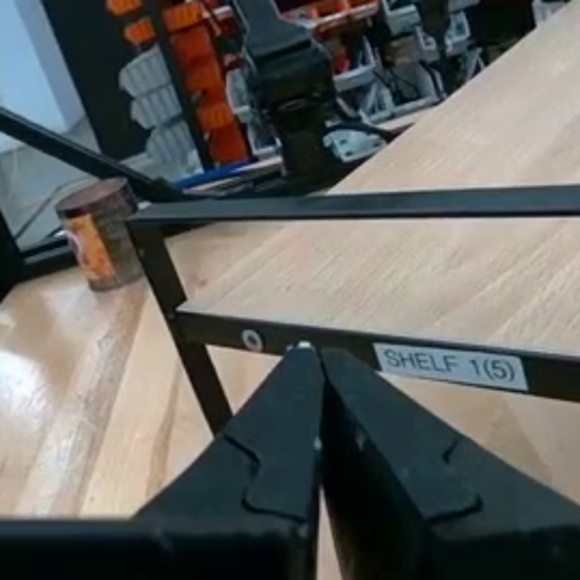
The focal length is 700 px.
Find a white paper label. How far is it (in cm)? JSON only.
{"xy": [479, 369], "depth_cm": 15.8}
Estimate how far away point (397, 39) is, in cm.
255.9
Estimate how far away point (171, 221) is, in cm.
21.3
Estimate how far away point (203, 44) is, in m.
3.241
